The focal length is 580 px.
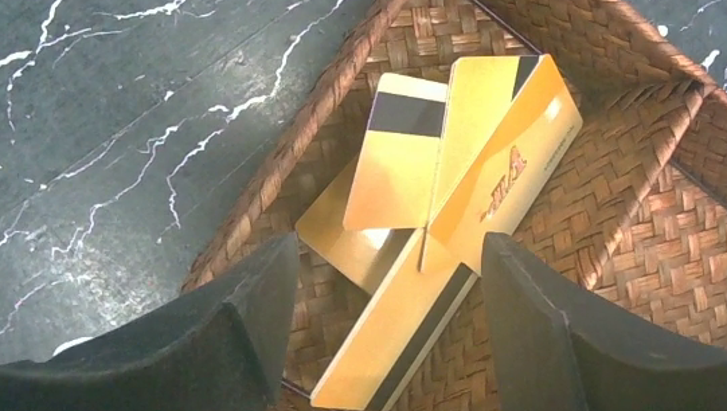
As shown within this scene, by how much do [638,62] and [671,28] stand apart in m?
0.083

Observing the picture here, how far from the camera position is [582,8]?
8.15 inches

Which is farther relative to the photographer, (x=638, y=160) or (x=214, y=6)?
(x=214, y=6)

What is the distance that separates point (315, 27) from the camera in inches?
9.69

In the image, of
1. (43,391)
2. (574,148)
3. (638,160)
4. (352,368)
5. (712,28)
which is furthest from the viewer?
(712,28)

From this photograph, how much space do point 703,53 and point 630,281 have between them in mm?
124

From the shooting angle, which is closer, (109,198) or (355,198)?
(355,198)

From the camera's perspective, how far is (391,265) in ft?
0.769

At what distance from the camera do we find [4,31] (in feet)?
0.732

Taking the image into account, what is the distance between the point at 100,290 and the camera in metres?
0.241

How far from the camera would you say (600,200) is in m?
0.217

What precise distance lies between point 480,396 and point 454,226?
6.3 cm

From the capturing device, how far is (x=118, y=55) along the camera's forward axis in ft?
0.762

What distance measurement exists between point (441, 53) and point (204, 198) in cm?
12.0

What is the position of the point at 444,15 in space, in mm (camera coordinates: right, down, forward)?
(36, -85, 255)

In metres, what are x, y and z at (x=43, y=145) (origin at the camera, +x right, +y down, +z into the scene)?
(-0.124, -0.024, 0.231)

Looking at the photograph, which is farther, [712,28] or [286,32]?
[712,28]

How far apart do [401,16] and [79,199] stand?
15.2 centimetres

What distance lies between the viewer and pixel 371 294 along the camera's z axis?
236mm

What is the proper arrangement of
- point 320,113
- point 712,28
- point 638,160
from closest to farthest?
point 320,113 → point 638,160 → point 712,28

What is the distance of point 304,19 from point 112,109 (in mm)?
86

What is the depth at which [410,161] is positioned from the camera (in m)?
0.199

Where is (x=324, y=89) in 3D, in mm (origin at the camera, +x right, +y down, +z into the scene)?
(-12, -37, 186)
